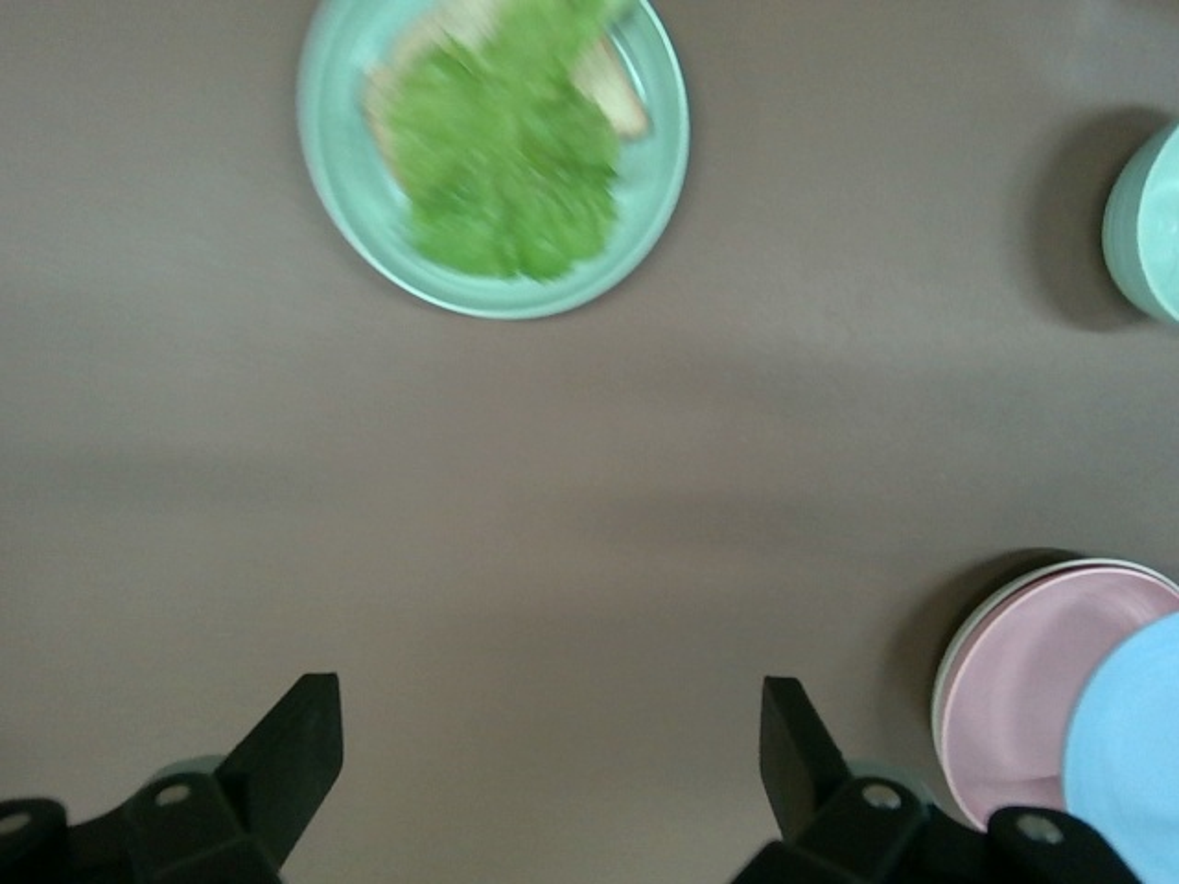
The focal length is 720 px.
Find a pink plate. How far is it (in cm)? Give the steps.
Position in the image: (1021, 667)
Opposite edges: (961, 805), (1102, 565)
Span in pixels = √((1102 − 961)² + (805 − 565)²) = 278 px
Real span ≈ 17.9 cm
Distance = focal length × real span ÷ span in pixels = 720 × 17.9 ÷ 278 = 46.4 cm
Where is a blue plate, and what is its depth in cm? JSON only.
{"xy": [350, 37], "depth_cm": 36.6}
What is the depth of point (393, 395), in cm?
41.5
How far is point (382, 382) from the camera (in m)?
0.413
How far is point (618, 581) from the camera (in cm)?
44.9
